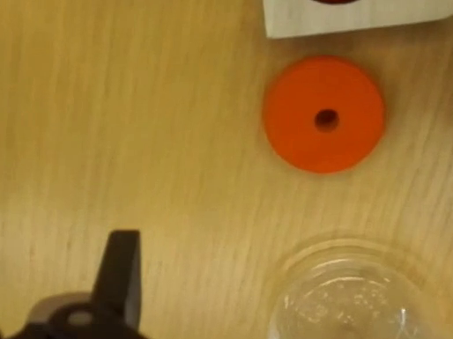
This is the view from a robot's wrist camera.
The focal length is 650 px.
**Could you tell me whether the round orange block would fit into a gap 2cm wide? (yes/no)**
No

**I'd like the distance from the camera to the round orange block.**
19.3cm

